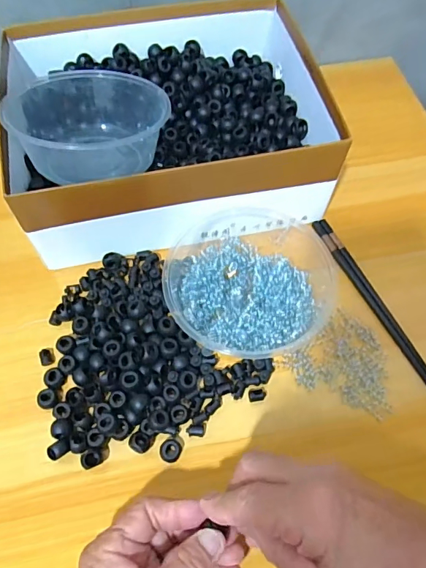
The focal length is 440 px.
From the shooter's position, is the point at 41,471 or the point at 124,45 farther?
the point at 124,45

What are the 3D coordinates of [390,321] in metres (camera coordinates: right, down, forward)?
(0.166, 0.035, 0.412)

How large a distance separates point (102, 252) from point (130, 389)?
0.144 meters

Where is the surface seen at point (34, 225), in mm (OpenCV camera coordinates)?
(-152, -49, 376)

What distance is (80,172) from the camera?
1.390 feet

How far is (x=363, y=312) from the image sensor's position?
16.64 inches

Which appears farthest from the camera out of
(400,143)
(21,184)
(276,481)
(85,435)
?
(400,143)

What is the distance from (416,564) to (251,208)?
319 mm

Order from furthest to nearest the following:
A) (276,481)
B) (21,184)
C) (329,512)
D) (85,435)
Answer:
(21,184)
(85,435)
(276,481)
(329,512)

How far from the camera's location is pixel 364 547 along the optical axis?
0.708 ft

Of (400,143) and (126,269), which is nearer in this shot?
(126,269)

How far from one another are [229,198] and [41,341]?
225mm

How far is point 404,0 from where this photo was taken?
0.553 meters

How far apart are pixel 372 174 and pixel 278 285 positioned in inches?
8.27

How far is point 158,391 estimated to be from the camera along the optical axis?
1.197ft

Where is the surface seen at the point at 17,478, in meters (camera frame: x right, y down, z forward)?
(-0.160, 0.158, 0.351)

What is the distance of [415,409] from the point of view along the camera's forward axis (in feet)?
1.241

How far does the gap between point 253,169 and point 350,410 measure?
230 millimetres

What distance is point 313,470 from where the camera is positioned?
0.794ft

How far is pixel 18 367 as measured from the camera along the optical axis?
397 millimetres

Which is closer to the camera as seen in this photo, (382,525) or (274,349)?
(382,525)

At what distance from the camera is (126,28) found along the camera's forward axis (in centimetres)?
47.6

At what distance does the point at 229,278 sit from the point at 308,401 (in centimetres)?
12.9
